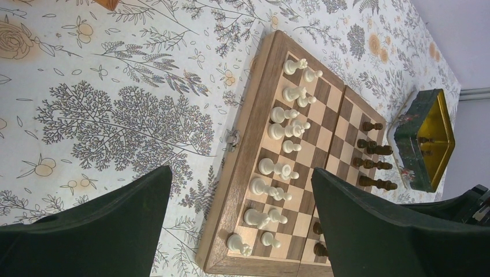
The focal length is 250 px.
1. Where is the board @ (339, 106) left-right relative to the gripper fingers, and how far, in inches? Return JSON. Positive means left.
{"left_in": -5.6}
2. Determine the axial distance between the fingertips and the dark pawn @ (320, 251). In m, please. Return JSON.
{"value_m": 0.023}
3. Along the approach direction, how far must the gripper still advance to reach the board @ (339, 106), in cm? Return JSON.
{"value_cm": 19.8}
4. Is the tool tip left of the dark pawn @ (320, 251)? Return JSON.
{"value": true}
